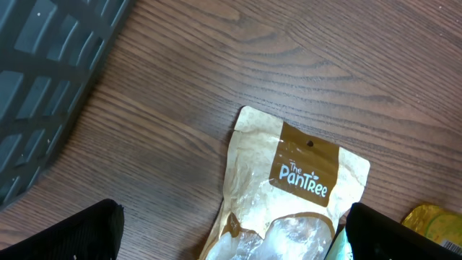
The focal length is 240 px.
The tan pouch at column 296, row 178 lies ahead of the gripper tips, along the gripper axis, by 0.104 meters.
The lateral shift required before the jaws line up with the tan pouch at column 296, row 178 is 0.060 meters to the right.
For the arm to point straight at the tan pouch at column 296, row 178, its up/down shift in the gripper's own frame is 0.062 meters down.
